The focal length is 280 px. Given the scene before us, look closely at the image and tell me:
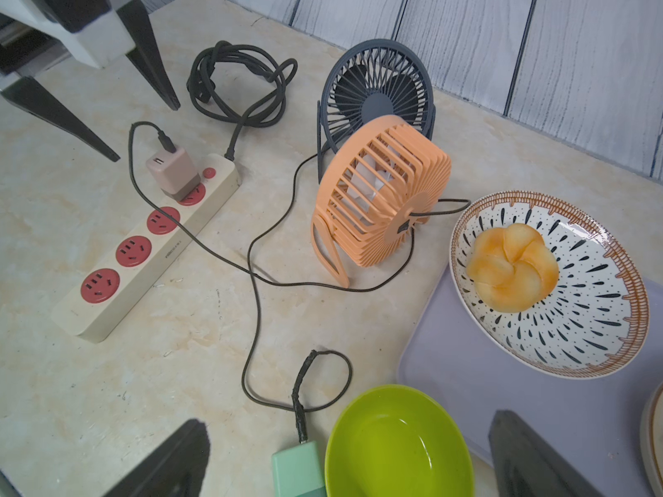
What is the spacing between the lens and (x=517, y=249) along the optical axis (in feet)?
0.95

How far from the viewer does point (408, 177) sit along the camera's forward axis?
0.729 ft

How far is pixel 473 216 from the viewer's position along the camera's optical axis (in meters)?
0.33

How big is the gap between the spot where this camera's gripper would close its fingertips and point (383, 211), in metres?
0.17

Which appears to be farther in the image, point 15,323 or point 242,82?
point 242,82

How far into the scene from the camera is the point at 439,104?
1.530 feet

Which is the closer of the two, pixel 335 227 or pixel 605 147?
pixel 335 227

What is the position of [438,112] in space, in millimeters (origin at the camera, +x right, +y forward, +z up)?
(171, 458, 201)

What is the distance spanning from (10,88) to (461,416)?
0.43 m

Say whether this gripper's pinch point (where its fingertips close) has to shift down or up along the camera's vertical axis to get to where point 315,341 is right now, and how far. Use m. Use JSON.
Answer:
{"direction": "down", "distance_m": 0.037}

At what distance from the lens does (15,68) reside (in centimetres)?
20.6

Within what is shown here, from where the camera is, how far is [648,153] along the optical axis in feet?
1.29

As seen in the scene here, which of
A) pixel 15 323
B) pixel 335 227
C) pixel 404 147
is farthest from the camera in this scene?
pixel 15 323

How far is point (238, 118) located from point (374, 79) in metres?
0.22

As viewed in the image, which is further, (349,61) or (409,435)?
(349,61)

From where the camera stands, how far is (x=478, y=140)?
1.405 ft

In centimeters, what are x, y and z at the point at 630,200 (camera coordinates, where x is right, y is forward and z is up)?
(40.6, 37.6, 6.0)

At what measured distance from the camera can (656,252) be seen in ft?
1.12

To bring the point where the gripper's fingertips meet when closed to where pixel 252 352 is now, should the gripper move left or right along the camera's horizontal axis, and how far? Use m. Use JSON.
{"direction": "left", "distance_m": 0.085}

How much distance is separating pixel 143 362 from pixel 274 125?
13.58 inches

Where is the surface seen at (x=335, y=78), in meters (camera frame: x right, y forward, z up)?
(0.004, 0.314, 0.172)

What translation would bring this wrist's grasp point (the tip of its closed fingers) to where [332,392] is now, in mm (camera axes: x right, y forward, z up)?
(-1, 178, -78)

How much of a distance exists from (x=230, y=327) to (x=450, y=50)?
511 mm

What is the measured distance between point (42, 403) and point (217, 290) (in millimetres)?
186

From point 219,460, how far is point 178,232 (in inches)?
8.94

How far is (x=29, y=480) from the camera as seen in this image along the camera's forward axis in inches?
9.29

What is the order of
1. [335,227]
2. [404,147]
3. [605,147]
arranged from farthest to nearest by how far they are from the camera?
1. [605,147]
2. [335,227]
3. [404,147]
